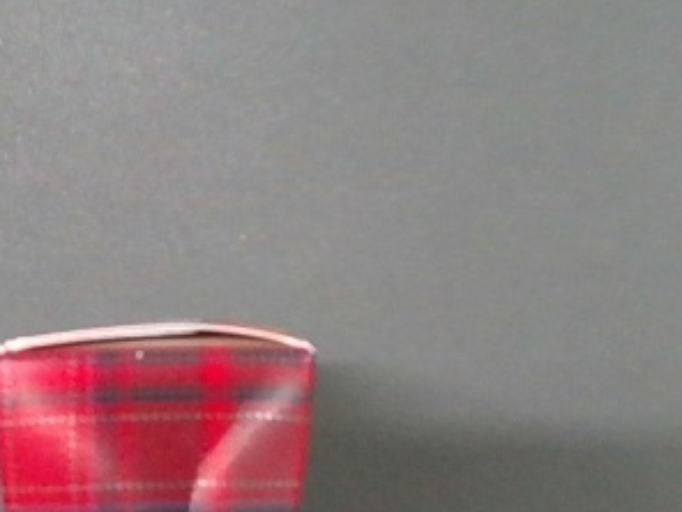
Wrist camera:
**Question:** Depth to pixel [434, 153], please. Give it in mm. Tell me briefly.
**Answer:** The camera is separated from pixel [434, 153] by 288 mm.

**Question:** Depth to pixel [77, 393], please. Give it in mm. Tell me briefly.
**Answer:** The camera is separated from pixel [77, 393] by 101 mm.

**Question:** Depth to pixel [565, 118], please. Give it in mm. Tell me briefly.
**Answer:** The camera is separated from pixel [565, 118] by 292 mm.

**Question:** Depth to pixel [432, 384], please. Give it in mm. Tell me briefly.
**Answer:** The camera is separated from pixel [432, 384] by 289 mm.

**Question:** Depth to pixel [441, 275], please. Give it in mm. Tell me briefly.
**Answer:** The camera is separated from pixel [441, 275] by 289 mm.

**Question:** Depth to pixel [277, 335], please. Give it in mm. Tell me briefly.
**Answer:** The camera is separated from pixel [277, 335] by 280 mm.

